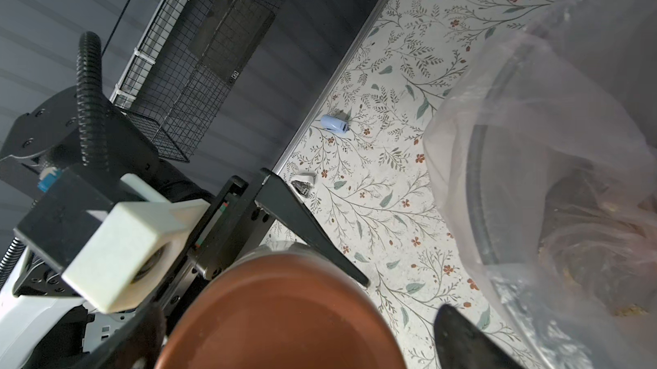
Prompt: Quick one: depth of the terracotta lid? Spell it out.
Response: Eight centimetres.

